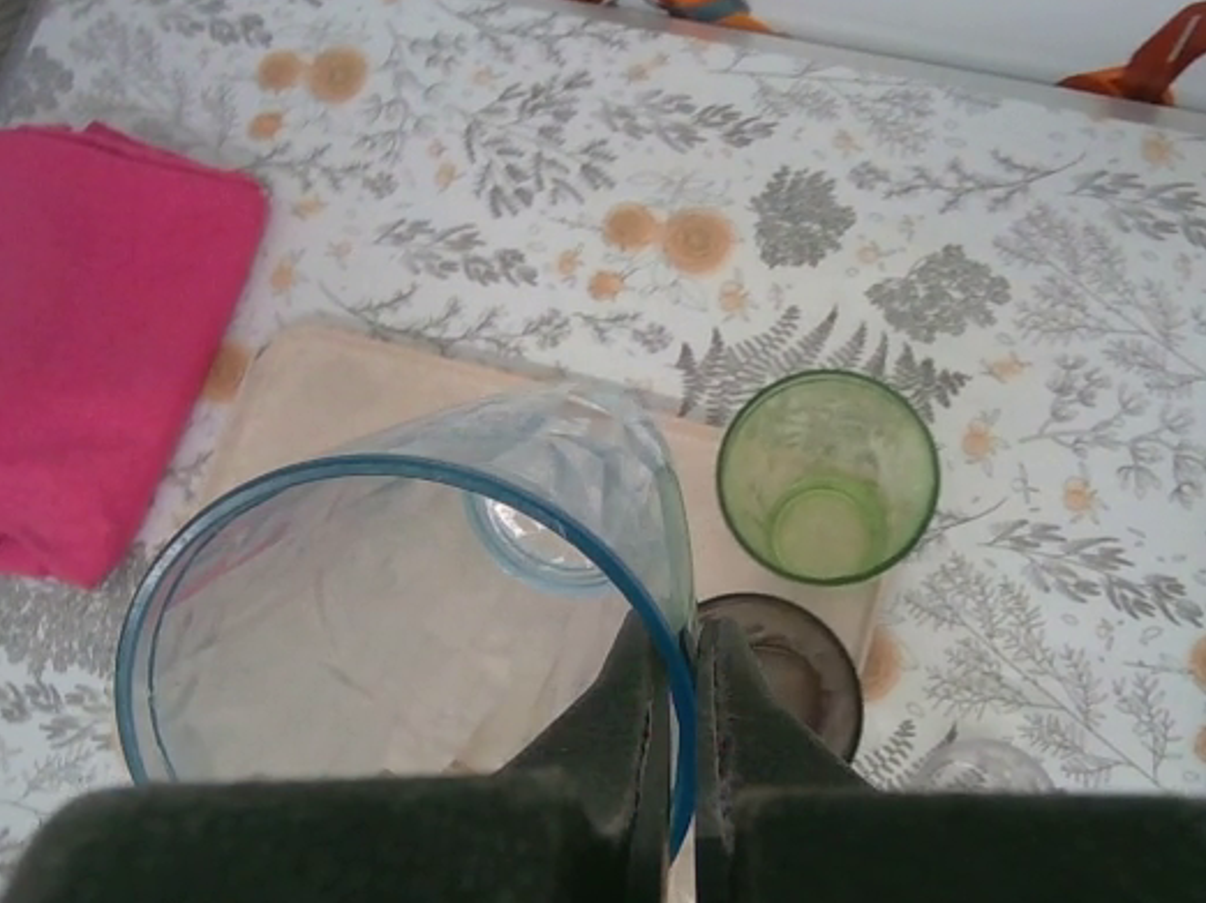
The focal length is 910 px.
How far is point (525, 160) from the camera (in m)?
0.542
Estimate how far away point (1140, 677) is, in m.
0.446
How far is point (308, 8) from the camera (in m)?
0.582
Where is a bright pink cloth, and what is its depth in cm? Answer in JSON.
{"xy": [105, 248], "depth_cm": 52.1}
